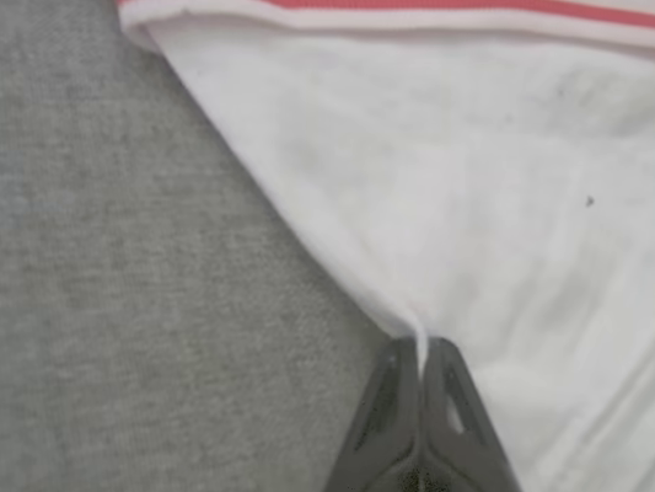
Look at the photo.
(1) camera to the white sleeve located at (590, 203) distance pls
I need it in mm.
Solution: about 118 millimetres
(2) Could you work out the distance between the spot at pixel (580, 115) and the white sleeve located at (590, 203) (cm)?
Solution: about 2.0 centimetres
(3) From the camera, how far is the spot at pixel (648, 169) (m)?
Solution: about 0.125 metres
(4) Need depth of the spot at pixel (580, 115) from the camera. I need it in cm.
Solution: about 12.4 centimetres
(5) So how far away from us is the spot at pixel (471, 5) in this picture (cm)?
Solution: about 12.4 centimetres
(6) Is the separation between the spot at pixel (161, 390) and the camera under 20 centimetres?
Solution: yes
